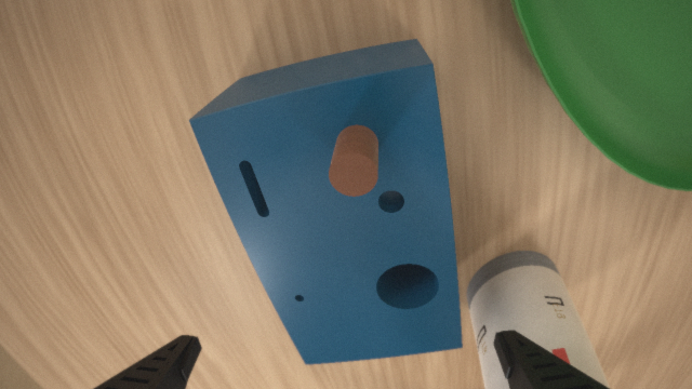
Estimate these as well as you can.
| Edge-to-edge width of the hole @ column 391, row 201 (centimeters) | 1 |
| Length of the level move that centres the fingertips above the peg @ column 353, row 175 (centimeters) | 4 |
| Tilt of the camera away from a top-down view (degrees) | 31 |
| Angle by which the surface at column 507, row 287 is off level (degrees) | 90 |
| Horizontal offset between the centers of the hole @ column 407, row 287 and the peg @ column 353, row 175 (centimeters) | 7 |
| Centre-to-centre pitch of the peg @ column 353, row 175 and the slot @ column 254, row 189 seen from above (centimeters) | 4 |
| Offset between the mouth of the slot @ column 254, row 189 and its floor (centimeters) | 1 |
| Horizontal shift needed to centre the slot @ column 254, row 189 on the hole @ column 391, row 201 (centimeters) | 5 |
